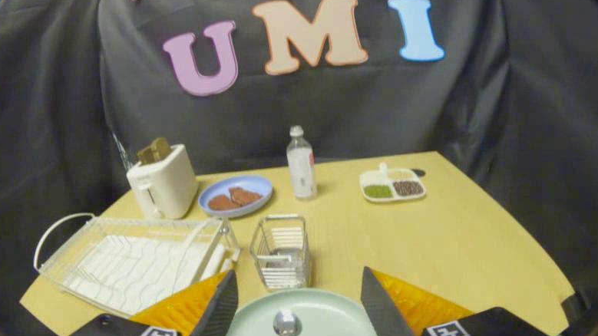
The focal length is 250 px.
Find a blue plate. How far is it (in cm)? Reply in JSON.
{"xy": [253, 184], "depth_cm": 69.5}
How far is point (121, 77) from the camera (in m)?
0.786
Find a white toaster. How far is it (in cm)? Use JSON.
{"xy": [161, 180], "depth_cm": 54.7}
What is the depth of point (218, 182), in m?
0.702
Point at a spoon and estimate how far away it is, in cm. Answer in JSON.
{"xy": [287, 322], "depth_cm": 27.4}
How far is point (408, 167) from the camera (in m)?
0.694
